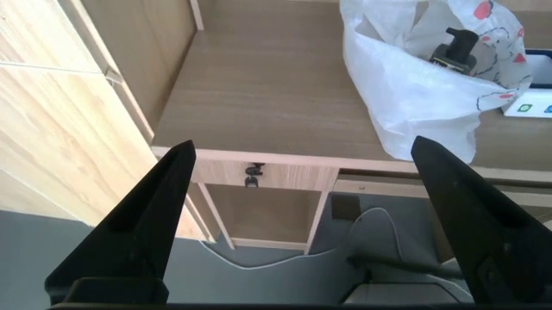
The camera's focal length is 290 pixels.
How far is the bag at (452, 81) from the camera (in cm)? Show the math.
Actual span ≈ 23.3 cm
Endpoints: (353, 81), (530, 81)
Span in pixels = 530 - 353 = 177 px
Depth = focal length * actual span / span in pixels = 290 * 23.3 / 177 = 38.2 cm
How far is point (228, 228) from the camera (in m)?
0.931
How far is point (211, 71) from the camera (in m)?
0.568
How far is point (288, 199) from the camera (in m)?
1.072
